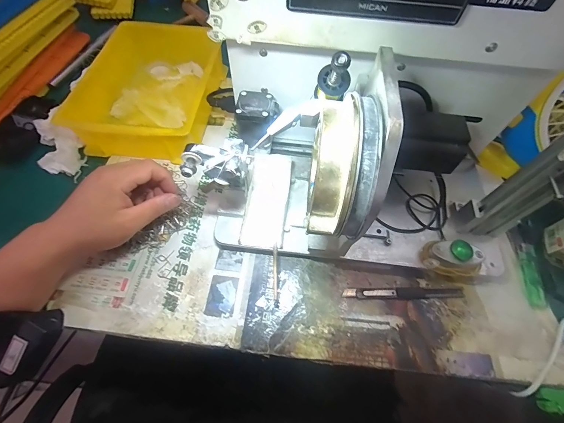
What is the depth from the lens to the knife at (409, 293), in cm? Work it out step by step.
Edge pixels: (342, 293), (463, 293)
Actual span across the line of sight ~ 14.2 cm
Span in pixels = 463 - 342 = 121 px
Focal length ~ 290 px
Distance from the camera = focal length * actual span / span in pixels = 290 * 14.2 / 121 = 34.0 cm
